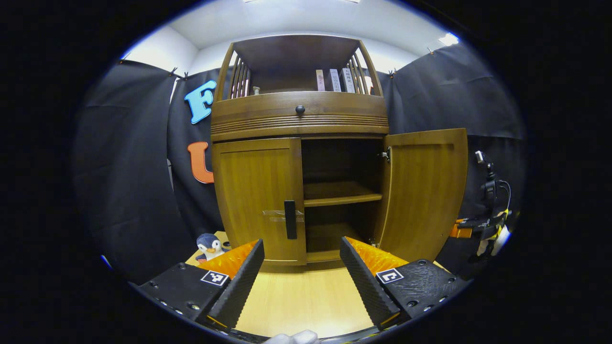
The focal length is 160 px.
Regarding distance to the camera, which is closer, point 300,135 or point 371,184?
point 300,135

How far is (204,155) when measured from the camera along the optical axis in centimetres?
80.3

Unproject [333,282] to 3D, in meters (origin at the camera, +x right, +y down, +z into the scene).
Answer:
(0.109, 0.458, 0.426)

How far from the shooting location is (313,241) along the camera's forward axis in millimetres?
634

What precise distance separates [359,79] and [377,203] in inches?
23.76

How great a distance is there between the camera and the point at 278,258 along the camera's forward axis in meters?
0.48

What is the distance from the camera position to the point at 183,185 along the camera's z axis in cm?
79.6

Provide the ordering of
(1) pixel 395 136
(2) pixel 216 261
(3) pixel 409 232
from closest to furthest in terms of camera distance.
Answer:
(2) pixel 216 261 < (3) pixel 409 232 < (1) pixel 395 136

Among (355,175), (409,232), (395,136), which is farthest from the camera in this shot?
(355,175)

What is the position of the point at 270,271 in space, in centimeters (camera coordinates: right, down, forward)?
(-14.3, 47.6, 52.2)

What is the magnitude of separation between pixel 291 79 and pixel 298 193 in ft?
2.40

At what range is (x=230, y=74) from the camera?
2.477ft

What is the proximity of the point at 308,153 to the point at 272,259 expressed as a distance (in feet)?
1.87

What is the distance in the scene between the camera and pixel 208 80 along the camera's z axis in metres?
0.73

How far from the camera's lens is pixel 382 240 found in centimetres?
44.3

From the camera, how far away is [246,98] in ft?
1.27

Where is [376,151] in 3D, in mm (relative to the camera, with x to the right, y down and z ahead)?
(250, -90, 485)

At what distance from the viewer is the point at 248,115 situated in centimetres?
39.2

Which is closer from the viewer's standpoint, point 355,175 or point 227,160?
point 227,160

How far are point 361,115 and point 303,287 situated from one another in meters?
0.70

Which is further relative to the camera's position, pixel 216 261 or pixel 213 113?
pixel 213 113

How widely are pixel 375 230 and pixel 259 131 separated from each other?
55.1 centimetres

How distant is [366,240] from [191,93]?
4.801 feet
